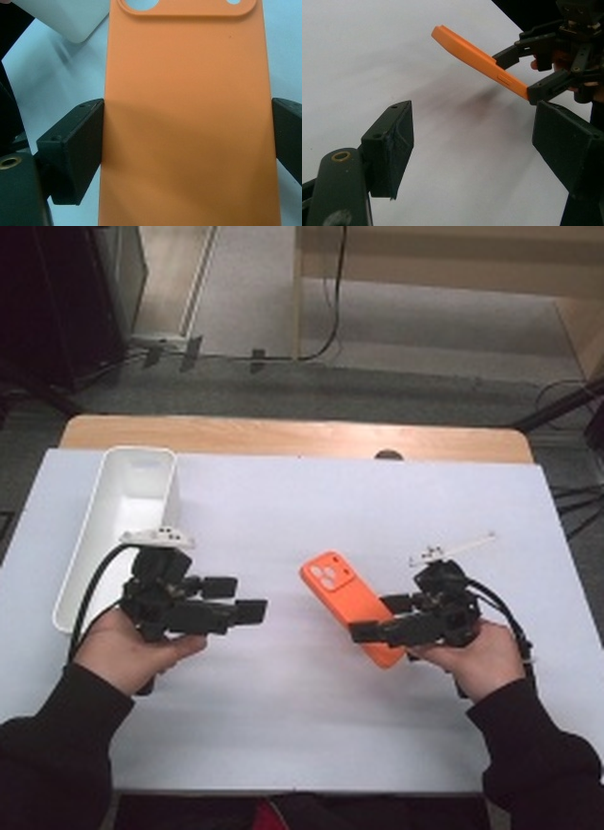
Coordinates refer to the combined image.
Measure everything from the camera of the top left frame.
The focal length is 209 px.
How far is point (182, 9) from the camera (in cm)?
9.5
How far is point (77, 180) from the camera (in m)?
0.07
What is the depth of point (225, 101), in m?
0.09
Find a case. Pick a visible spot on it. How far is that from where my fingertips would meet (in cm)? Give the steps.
Where the fingertips would meet: pixel (188, 126), depth ~ 11.2 cm
Case: pixel (187, 90), depth ~ 9.1 cm
Ahead = object depth - fingertip depth = 9.1 - 11.2 = -2.1 cm
Right of the fingertips ~ -0.2 cm
Down from the fingertips ~ -1.7 cm
Straight-line distance = sqrt(ahead**2 + right**2 + down**2) = sqrt((-2.1)**2 + (-0.2)**2 + (-1.7)**2) = 2.7 cm
